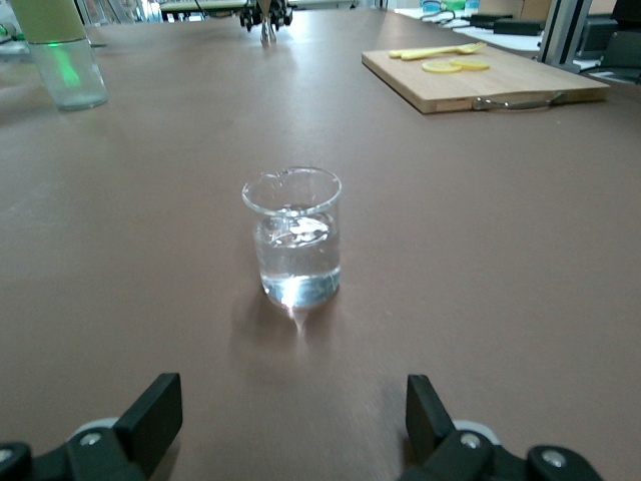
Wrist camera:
What's the physical length of the tumbler @ <293, 235>? Use metres. Just the number. -> 0.076
depth of the tumbler @ <293, 235>
Use metres. Just the number. -> 0.183
I need the width of the tumbler @ <293, 235>. Use metres. Just the number. -> 0.043
